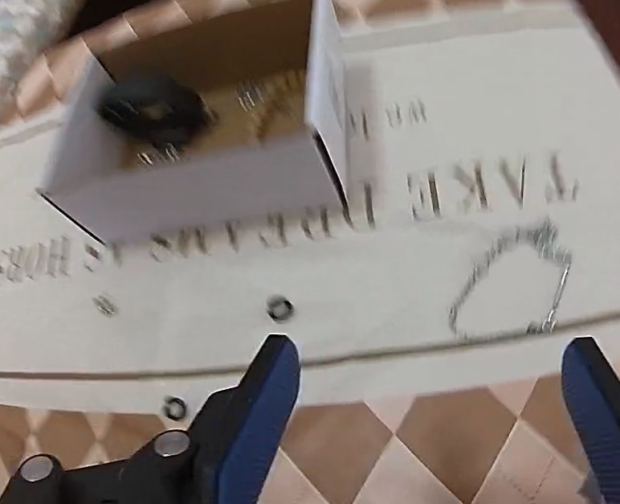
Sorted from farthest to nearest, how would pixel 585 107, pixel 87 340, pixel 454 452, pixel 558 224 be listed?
1. pixel 87 340
2. pixel 585 107
3. pixel 558 224
4. pixel 454 452

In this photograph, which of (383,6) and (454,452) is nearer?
(454,452)

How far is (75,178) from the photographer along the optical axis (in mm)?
301

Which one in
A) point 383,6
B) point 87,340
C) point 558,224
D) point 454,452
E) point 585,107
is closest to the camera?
point 454,452

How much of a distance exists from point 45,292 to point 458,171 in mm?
304

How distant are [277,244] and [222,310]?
0.166ft

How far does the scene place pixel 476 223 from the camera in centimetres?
26.1

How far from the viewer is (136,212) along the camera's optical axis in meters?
0.293

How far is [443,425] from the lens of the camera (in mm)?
224

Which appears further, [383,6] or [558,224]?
[383,6]

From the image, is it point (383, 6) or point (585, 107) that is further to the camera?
point (383, 6)

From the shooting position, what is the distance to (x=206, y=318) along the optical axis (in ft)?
0.937

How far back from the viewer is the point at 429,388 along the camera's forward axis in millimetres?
234

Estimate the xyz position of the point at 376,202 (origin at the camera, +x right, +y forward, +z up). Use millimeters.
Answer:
(38, 284, 28)

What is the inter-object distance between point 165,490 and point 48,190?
0.844ft

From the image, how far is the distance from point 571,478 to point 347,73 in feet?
0.952

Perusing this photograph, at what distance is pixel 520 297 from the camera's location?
237 mm

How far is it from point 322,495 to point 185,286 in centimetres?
14.5

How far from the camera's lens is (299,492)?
0.231 meters

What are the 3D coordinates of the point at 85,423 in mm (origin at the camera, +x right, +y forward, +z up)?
(-149, 282, -108)

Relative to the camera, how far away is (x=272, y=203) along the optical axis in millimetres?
285

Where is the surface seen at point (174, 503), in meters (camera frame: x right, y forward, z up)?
(-0.024, 0.071, -0.040)

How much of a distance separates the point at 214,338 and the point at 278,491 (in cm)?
9.2
